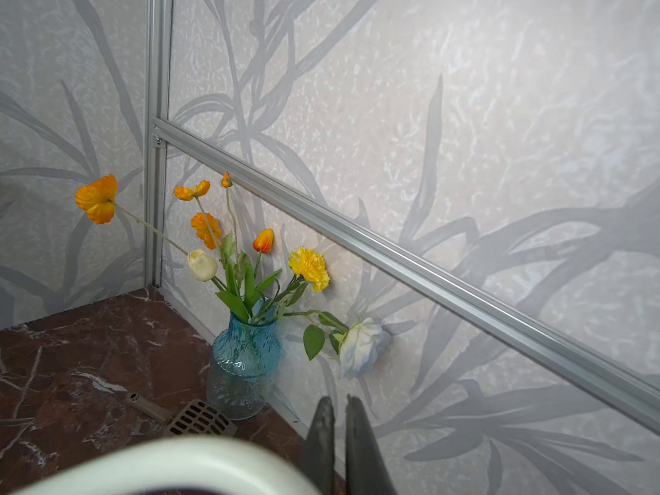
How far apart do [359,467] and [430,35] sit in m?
0.400

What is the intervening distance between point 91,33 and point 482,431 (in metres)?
0.875

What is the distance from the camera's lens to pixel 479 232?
33.6cm

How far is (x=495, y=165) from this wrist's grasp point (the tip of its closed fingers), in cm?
32.0

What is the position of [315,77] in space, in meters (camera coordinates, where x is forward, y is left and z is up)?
(0.417, 0.021, 0.236)

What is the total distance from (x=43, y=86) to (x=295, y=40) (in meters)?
0.440

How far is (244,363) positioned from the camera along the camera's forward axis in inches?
18.84

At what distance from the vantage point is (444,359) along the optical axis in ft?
1.282

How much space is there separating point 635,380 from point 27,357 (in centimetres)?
87.7

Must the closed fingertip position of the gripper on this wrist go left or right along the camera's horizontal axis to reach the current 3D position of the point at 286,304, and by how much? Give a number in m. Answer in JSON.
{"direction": "left", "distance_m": 0.075}

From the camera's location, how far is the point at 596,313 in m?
0.288

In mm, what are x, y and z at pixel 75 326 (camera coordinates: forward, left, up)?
(591, 527, -153)

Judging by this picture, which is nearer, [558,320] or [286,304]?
[558,320]

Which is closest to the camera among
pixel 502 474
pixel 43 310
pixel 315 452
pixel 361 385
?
pixel 315 452

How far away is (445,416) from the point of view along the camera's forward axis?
1.325ft

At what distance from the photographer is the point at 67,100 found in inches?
20.33

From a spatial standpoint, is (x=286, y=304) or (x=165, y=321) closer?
(x=286, y=304)

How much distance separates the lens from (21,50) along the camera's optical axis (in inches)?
17.83

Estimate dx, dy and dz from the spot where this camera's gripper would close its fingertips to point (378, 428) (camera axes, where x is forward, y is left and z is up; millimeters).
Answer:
(379, -80, -240)

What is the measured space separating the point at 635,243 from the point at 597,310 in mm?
72

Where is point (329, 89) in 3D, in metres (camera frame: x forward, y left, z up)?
(0.408, 0.000, 0.216)

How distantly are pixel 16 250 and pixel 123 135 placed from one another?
283 mm

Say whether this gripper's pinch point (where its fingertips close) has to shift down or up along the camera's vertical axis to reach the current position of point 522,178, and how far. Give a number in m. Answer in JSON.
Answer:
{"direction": "up", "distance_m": 0.122}

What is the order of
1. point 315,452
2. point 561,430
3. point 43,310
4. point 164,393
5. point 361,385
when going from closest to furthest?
point 315,452
point 561,430
point 361,385
point 164,393
point 43,310

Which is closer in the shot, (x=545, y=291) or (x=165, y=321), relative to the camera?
(x=545, y=291)

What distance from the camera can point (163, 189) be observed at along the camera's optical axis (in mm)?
689

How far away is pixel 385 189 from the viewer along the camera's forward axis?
1.286 ft
